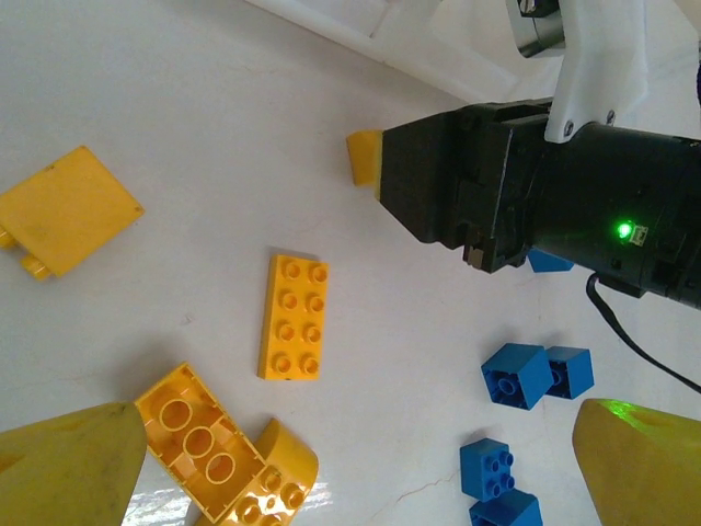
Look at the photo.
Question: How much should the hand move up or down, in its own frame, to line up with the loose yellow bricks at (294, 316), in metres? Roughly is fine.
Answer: Down by 0.05 m

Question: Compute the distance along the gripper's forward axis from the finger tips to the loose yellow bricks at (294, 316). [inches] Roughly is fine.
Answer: 5 in

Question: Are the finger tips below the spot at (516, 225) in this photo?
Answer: Yes

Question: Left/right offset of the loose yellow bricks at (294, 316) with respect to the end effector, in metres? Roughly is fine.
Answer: Left by 0.03 m

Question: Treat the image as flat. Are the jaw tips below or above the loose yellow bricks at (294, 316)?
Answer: Below

